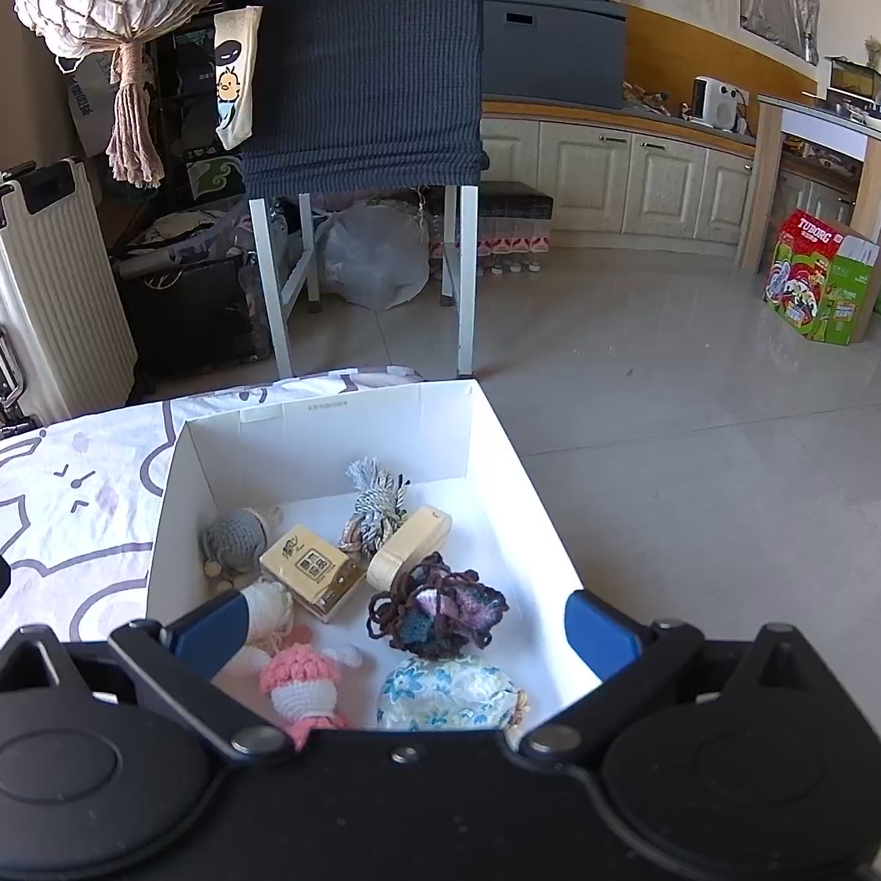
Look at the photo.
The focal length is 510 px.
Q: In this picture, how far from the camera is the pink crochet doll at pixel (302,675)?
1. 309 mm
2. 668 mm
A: 1
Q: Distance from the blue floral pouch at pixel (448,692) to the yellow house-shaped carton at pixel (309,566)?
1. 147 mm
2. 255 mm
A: 1
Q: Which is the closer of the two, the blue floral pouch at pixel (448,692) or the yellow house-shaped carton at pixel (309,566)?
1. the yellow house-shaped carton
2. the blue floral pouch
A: 2
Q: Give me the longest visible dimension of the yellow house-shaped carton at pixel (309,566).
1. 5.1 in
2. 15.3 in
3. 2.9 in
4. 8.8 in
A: 3
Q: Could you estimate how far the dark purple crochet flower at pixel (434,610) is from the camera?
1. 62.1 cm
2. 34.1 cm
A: 2
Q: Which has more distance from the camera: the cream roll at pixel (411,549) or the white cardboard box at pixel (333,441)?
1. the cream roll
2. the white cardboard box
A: 2
